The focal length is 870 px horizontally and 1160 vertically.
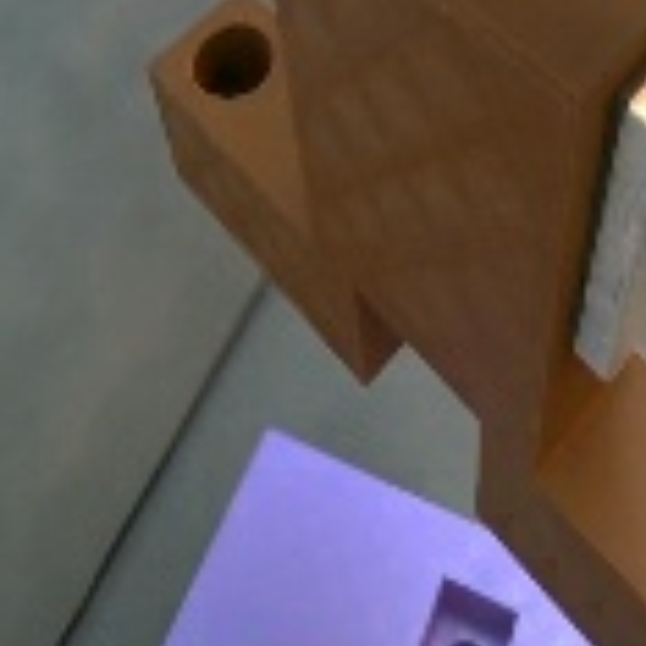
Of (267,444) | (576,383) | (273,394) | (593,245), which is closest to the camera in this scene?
(593,245)

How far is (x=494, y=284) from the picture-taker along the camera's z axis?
0.143 m

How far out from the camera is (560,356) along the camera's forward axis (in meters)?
0.146

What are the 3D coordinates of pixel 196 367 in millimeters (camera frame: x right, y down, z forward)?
(-69, 19, 491)

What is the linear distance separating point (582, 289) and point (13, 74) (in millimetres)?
378

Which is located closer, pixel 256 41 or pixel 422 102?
pixel 422 102

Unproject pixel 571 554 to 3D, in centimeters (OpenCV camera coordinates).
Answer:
(5.1, 3.5, 17.1)

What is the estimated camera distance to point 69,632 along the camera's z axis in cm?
43.1

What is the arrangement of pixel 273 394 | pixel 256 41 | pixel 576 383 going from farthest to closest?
1. pixel 273 394
2. pixel 256 41
3. pixel 576 383

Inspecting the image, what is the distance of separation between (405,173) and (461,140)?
0.065ft

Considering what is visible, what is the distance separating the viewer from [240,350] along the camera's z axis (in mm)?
510

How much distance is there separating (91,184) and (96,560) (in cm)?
14.5

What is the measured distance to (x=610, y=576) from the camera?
162 mm

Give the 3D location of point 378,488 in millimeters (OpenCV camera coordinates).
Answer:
(26, 56, 389)

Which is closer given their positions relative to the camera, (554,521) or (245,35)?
(554,521)

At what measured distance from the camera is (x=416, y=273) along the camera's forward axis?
16.3 cm

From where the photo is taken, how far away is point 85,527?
43.7cm

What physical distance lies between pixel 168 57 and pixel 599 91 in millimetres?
150

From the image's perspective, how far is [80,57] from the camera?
47.2cm

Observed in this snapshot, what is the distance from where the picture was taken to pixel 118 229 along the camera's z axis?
47.1 cm

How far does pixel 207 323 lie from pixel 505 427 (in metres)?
0.347

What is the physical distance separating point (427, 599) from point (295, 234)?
0.190m

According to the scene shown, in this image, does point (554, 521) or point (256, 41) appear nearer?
point (554, 521)
